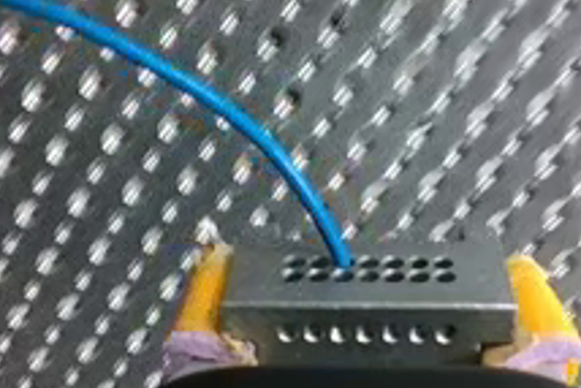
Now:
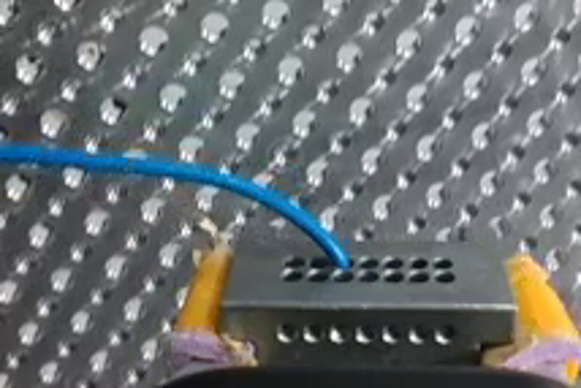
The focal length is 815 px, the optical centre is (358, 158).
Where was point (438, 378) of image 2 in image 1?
on the gripper
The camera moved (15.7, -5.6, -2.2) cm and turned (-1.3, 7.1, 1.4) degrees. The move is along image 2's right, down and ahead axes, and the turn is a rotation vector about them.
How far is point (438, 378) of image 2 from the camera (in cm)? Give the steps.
Same point in image 1: it moves with the camera, so can't triangulate
Estimated depth ≈ 8.7 cm
